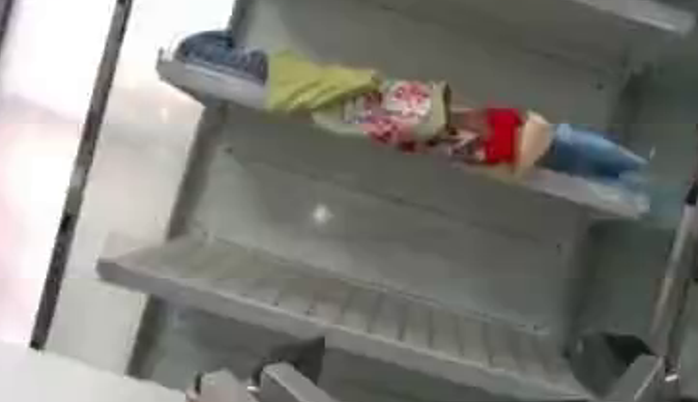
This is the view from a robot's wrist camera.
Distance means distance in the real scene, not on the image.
As the crow flies, point column 673, row 91 to point column 459, row 43 is 53 cm.
Looking at point column 459, row 43 and point column 277, row 107, what sits nearer the lens is point column 277, row 107.
Looking through the camera, point column 408, row 248 is about 147 cm away.
The z-distance from the camera to point column 37, row 174 is 186 cm.
Comparing how far point column 673, row 91 and point column 91, row 321 are from the camera, the farther is point column 91, row 321.
The estimated depth of point column 356, row 51 from the camera is 151 cm.
